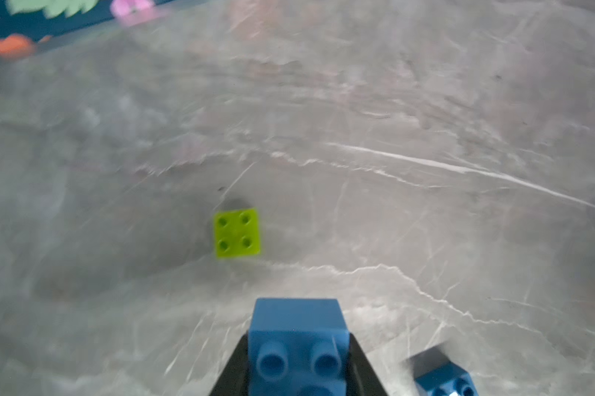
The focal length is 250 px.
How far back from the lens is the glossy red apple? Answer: I'd need a view that shows the glossy red apple, and this one doesn't.
Point to a lime brick. Answer: (236, 233)
